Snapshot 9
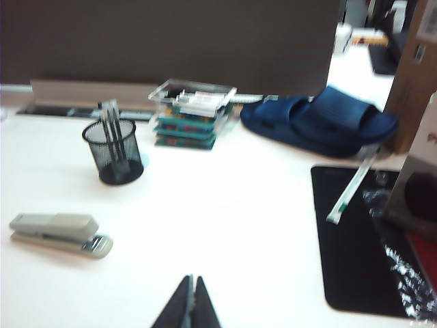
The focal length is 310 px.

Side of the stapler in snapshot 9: left.
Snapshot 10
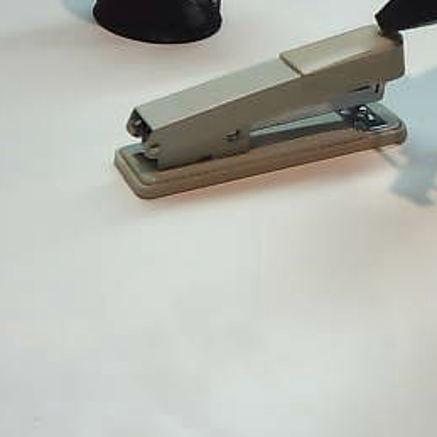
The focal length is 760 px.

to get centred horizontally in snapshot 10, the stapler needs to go left.
